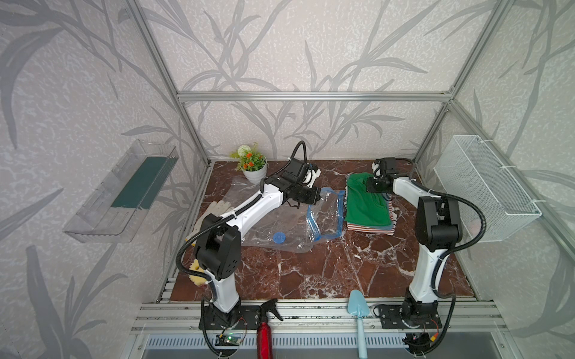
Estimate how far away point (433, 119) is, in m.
1.069
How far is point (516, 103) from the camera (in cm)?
70.0
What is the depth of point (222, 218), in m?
0.502
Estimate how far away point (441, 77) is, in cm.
91.8
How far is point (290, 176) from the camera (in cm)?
69.1
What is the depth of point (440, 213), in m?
0.603
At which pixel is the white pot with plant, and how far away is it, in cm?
(253, 165), 101.2 cm
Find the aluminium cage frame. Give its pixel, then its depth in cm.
(474, 321), 75.3 cm
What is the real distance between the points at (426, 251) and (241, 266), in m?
0.655
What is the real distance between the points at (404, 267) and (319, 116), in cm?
75.3
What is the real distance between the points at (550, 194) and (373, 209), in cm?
52.4
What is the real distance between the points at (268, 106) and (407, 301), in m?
0.927
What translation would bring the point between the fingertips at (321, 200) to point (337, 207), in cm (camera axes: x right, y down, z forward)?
8.0, 4.1, 10.3
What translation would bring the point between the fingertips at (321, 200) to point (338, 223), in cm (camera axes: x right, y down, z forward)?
8.5, 11.0, 9.4
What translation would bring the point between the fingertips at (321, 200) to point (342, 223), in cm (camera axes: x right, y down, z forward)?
10.0, 10.9, 8.3
